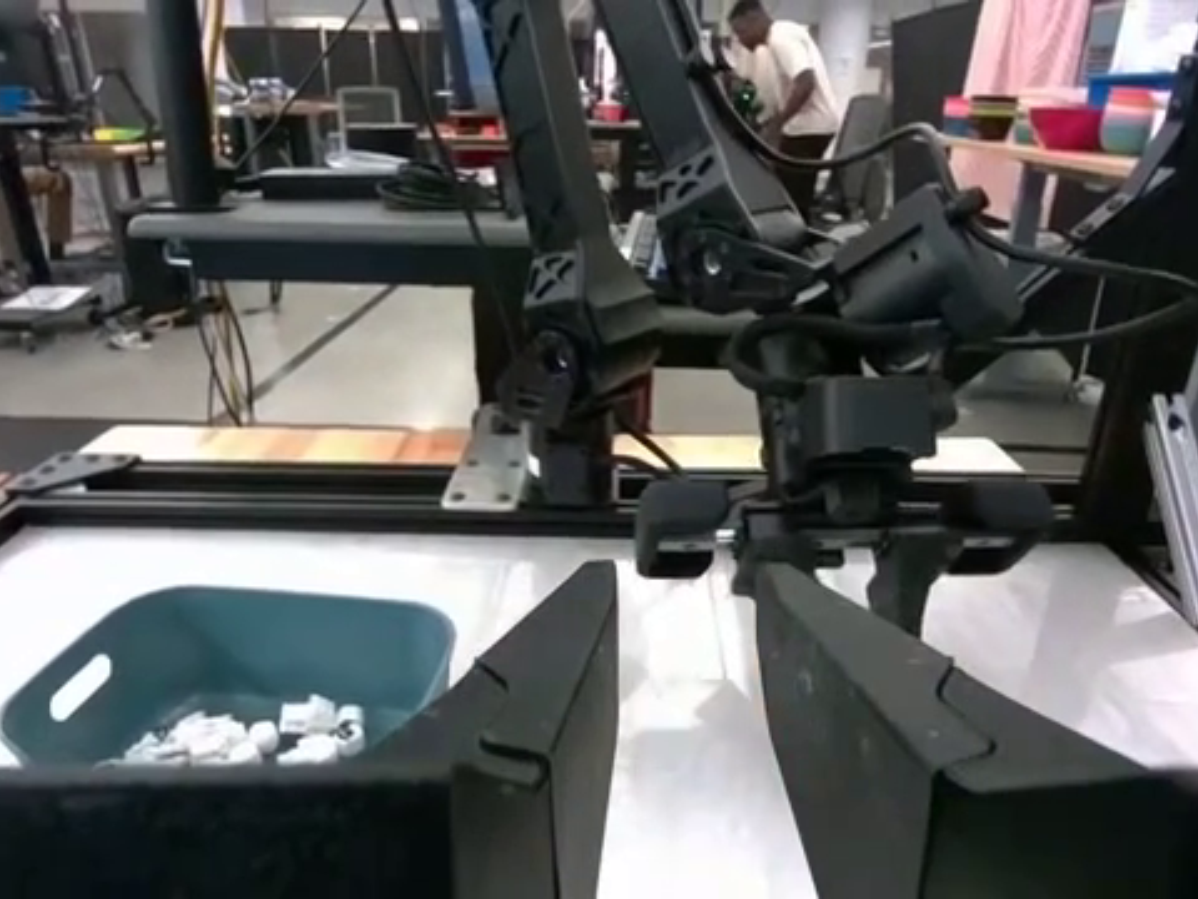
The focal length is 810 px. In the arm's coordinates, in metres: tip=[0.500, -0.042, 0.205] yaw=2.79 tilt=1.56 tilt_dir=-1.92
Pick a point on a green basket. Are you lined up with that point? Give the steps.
Green basket: pixel (213, 650)
Where the gripper would land if lowered straight down: below the picture
Error right in the picture: about -0.189 m
Error up in the picture: about 0.214 m
Picture right, in the arm's axes = (cos(yaw), sin(yaw)) = (cos(2.79), sin(2.79)) = (-0.939, 0.344)
Picture up, in the arm's axes = (-sin(yaw), cos(yaw)) = (-0.344, -0.939)
Move = error right * picture right + error up * picture up = -0.189 * (-0.939, 0.344) + 0.214 * (-0.344, -0.939) = (0.104, -0.266) m
Goal = tip + move = (0.500, -0.042) + (0.104, -0.266) = (0.604, -0.308) m
Length of the move = sqrt(0.104^2 + (-0.266)^2) = 0.286 m
Lined up (within 0.02 m)? 0.286 >= 0.02, so no
